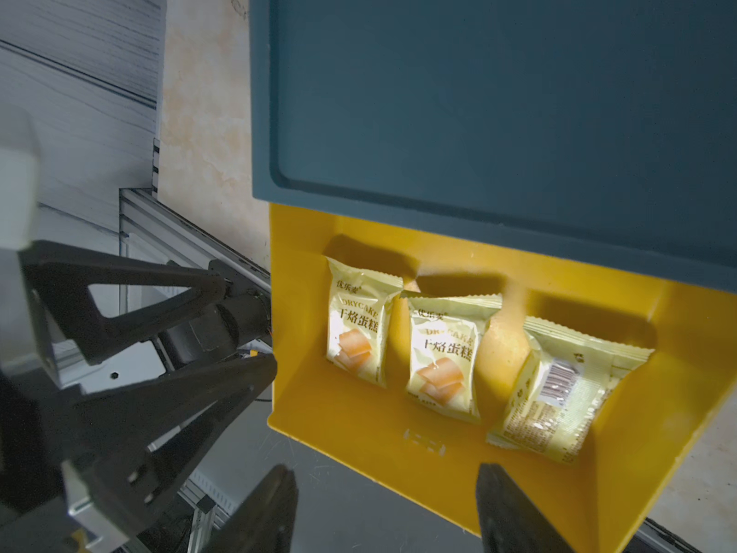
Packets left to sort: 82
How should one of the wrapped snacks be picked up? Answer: Gently, without crushing it
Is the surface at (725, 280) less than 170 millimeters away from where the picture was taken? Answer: Yep
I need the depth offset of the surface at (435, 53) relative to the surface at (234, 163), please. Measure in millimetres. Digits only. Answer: -340
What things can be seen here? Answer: Snack packets, yellow bin, dark blue-green tray or lid, black robot gripper parts, metal rails
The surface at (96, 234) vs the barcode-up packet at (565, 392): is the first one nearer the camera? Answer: Nope
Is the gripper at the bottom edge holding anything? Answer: No, nothing between its fingers
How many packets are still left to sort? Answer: There are 82 packets left to sort.
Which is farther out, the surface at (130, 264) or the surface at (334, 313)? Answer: surface at (334, 313)
